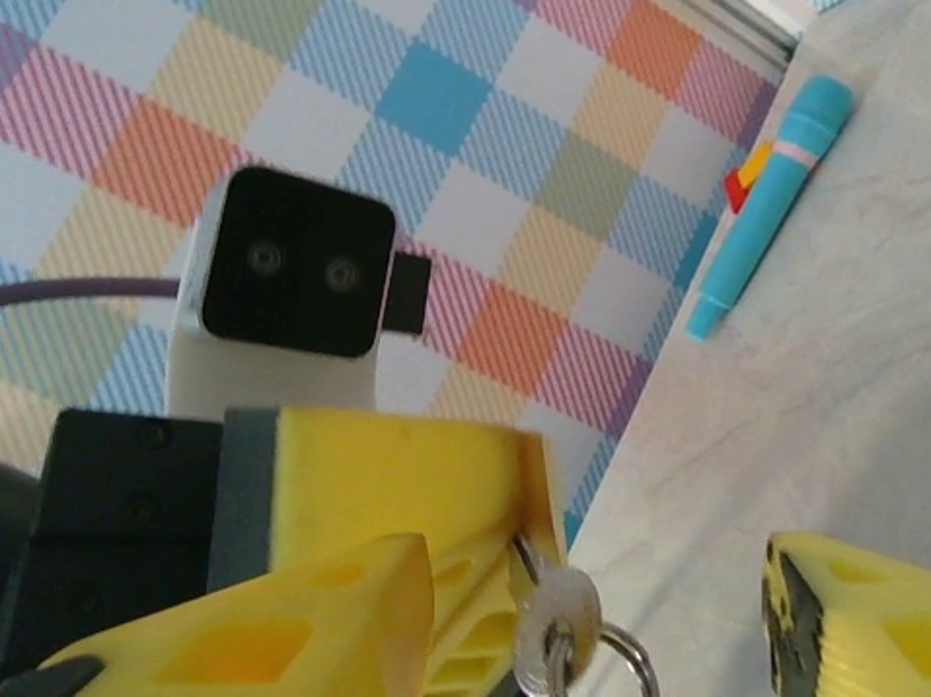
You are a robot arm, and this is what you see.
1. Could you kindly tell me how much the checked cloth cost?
I'm sorry, but the photo can't show how much the checked cloth cost.
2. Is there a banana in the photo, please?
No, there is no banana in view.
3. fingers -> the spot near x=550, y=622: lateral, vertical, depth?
left: 0.2 inches, then down: 0.3 inches, then back: 0.1 inches
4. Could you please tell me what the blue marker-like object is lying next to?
It is lying next to a small red and yellow-orange object.
